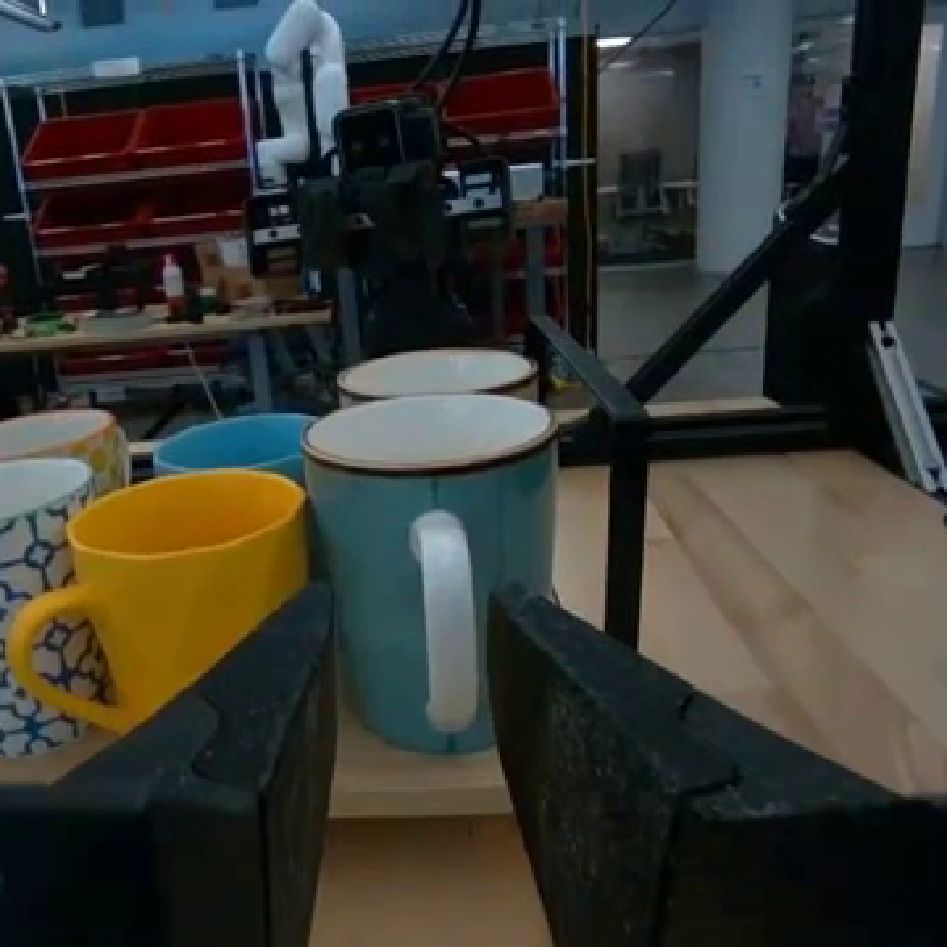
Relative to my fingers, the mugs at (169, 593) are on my left.
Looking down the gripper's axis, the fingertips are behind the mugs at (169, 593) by 15.6 centimeters.
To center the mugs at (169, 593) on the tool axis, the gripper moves 7.0 centimeters to the left and 7.5 centimeters down.
